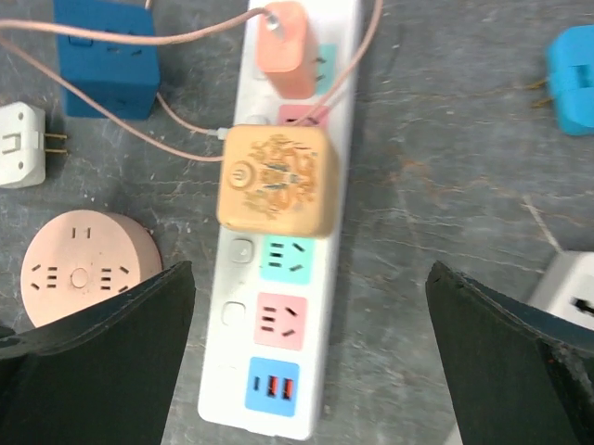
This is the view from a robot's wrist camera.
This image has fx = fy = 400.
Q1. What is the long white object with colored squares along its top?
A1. It is a power strip with outlets.

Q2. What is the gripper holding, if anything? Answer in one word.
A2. Nothing

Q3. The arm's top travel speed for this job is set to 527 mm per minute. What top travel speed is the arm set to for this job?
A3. The arm's top travel speed is set to 527 mm per minute.

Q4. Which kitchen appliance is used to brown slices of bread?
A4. A toaster

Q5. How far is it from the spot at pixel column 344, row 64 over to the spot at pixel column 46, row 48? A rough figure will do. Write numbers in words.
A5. Twenty-seven centimetres.

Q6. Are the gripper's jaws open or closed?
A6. They are open

